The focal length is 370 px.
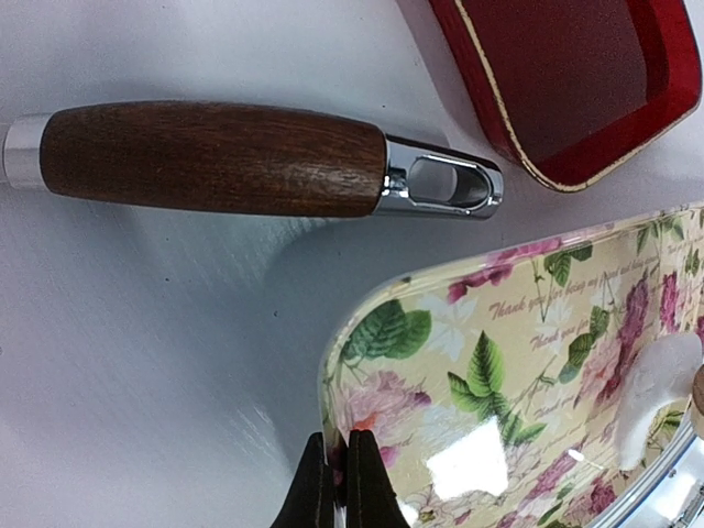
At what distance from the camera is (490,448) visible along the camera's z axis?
0.420 ft

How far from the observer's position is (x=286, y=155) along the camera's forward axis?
0.237 feet

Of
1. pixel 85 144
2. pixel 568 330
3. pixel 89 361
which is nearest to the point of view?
pixel 85 144

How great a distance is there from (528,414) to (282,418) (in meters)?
0.10

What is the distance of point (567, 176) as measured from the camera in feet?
0.35

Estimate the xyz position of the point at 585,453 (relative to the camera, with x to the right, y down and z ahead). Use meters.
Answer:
(0.134, 0.108, 0.157)

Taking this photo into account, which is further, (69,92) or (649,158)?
(649,158)

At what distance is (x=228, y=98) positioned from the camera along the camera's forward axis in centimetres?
8.9

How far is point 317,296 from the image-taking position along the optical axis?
0.352 feet

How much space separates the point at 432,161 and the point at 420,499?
4.88 inches

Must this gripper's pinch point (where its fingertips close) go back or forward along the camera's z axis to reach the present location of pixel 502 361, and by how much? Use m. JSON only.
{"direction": "forward", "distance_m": 0.024}

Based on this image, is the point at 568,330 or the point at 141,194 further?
the point at 568,330

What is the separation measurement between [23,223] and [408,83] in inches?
4.67

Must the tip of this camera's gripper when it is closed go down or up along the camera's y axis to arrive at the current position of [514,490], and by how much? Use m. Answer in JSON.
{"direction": "down", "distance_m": 0.059}

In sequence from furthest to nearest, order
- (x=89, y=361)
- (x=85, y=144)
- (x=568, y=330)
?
(x=568, y=330), (x=89, y=361), (x=85, y=144)

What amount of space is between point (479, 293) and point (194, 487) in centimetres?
11.9

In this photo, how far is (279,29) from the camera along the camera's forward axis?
0.287 ft

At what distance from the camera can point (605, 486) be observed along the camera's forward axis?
0.591 feet

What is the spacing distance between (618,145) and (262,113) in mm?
133

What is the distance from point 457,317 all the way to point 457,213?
3.3 centimetres

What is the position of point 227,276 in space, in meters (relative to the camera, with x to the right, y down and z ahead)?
(-0.031, 0.005, 0.099)

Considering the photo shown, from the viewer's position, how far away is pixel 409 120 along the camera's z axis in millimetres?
103

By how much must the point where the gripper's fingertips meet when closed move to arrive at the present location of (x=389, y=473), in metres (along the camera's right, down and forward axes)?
(0.016, 0.023, 0.021)

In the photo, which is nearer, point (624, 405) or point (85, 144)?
point (85, 144)

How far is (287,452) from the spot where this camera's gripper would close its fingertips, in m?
0.03

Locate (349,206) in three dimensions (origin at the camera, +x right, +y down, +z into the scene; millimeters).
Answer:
(1, -11, 82)

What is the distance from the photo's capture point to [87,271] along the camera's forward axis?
3.44 inches
